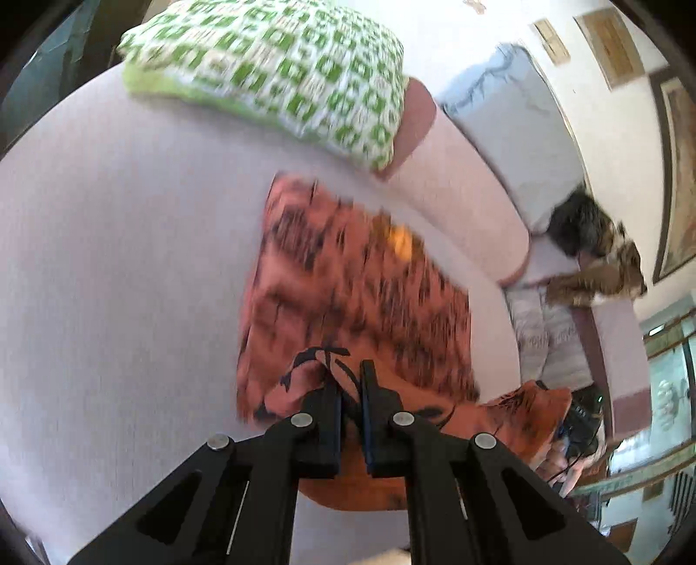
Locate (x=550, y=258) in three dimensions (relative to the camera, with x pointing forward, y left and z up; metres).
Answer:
(0.910, -0.886, 0.171)

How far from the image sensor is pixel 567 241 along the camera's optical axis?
851 mm

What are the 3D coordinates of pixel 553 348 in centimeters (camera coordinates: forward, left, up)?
(80.7, -81.7, -20.0)

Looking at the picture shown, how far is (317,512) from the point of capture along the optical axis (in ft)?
0.647

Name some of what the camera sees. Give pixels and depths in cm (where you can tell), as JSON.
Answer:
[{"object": "green-and-white patterned cushion", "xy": [279, 65]}, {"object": "grey-blue cushion", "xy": [513, 113], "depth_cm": 54.2}, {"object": "pale lilac sofa seat", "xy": [122, 261], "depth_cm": 17.2}]

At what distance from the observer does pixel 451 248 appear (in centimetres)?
62.8

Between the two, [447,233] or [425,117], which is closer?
[425,117]

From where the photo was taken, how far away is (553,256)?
896 millimetres

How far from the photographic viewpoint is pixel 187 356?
0.189 metres

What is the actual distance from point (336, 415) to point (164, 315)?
18.1 cm

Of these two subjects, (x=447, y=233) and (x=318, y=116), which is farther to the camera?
(x=447, y=233)

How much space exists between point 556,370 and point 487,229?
2.022 feet

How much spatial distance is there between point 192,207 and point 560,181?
1.177 m

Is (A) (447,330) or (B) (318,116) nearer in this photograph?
(B) (318,116)

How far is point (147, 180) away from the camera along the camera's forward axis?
20.5 centimetres

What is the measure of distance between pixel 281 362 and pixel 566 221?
1.254 meters

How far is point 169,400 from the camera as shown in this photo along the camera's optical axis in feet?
0.542

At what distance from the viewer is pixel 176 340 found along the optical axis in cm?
18.7
